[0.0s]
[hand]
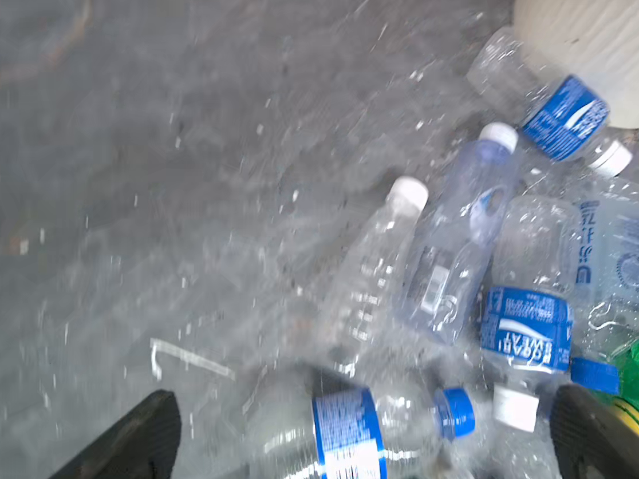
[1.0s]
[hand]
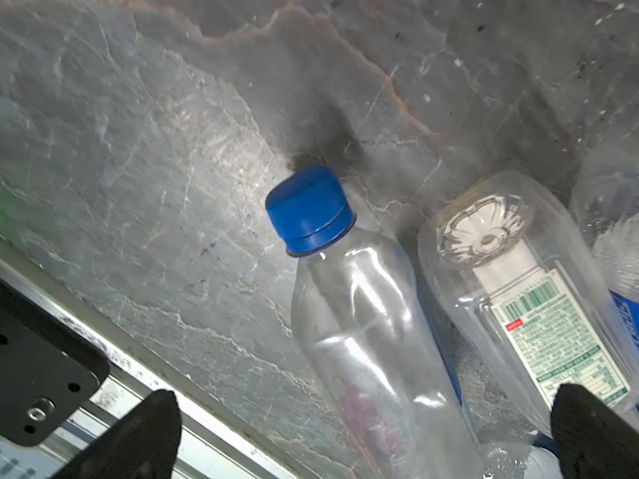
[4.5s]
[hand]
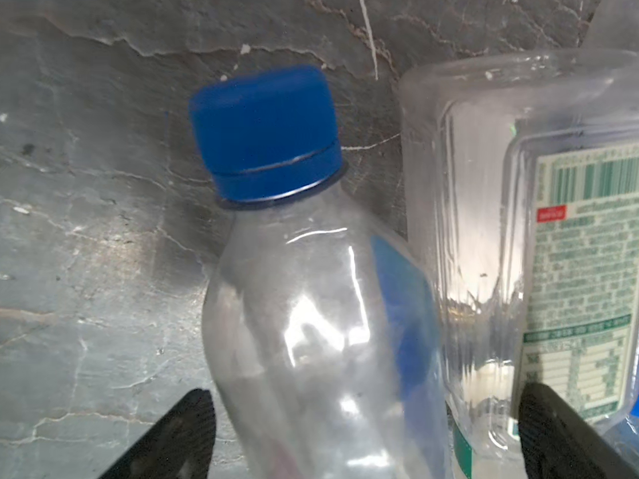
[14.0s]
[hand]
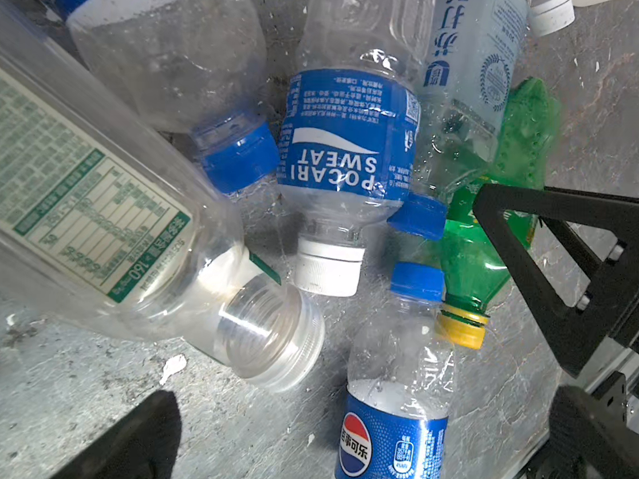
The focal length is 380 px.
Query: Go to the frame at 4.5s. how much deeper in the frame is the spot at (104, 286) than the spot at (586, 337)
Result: 3.6 centimeters
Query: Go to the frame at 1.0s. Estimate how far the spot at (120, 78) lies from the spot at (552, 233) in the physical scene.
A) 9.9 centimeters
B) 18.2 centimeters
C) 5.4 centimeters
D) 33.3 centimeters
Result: B
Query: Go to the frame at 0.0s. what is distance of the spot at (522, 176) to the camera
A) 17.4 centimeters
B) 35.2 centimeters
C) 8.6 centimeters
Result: B
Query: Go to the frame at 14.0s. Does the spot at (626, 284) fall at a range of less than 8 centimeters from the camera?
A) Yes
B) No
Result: B
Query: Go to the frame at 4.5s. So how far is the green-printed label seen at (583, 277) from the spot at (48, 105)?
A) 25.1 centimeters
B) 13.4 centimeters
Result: B
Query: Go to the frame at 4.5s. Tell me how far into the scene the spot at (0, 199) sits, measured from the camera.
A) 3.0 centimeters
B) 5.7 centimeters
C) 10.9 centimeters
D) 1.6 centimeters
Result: C
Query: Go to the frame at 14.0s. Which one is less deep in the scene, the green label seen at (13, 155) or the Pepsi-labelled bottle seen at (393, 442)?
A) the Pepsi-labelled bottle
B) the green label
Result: B
